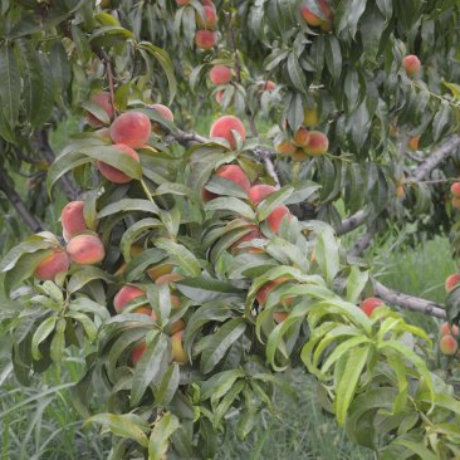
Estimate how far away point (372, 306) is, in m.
0.946
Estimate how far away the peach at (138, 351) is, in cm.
69.9
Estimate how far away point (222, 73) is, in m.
1.738
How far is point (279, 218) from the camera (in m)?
0.774
